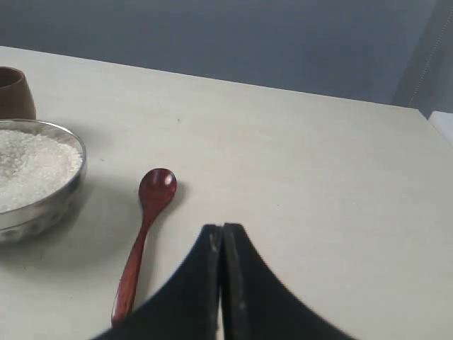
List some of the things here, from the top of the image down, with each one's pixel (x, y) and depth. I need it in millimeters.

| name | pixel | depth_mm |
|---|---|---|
| white rice | [32, 168] | 326 |
| dark red wooden spoon | [158, 188] | 375 |
| metal bowl | [29, 220] | 273 |

